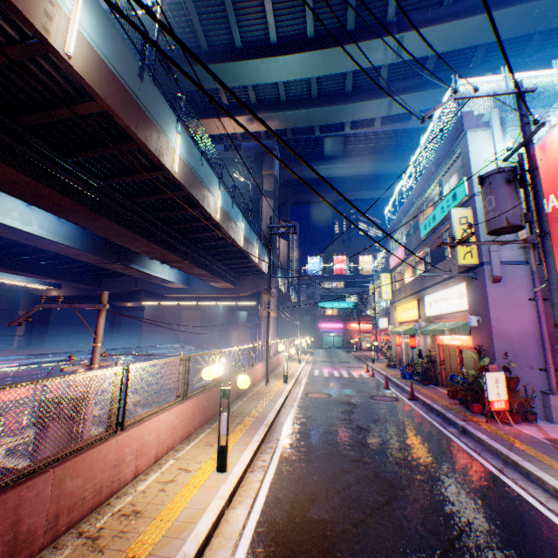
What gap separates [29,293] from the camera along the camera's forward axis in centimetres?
3556

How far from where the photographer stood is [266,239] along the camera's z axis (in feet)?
55.4

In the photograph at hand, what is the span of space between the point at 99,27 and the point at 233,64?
1665 centimetres

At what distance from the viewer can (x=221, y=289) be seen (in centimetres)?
3122

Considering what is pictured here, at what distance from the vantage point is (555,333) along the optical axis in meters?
6.69

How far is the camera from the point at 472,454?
292 inches

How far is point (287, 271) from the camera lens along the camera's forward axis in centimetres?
4553

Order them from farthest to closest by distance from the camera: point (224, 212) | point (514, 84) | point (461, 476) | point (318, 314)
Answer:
point (318, 314) > point (224, 212) > point (461, 476) > point (514, 84)

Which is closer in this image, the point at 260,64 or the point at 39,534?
the point at 39,534

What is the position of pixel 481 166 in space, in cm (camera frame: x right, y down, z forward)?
(864, -481, 1189)

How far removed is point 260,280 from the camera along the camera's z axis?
30.8 metres

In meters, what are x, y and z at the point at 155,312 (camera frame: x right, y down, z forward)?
(-19.00, 5.17, 42.97)

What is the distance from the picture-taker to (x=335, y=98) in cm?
2548

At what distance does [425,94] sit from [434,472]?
92.2ft

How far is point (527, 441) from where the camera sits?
308 inches

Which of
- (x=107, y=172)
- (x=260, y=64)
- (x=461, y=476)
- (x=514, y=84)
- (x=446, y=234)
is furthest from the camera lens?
(x=260, y=64)

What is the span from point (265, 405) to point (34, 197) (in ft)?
39.5

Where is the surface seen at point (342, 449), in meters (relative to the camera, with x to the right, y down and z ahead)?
(1.73, 4.66, 7.63)

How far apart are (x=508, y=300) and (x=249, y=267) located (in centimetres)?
2158

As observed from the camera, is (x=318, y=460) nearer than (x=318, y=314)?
Yes

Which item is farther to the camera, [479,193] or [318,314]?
[318,314]

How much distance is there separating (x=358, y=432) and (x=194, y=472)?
538cm

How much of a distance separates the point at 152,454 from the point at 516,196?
34.8ft
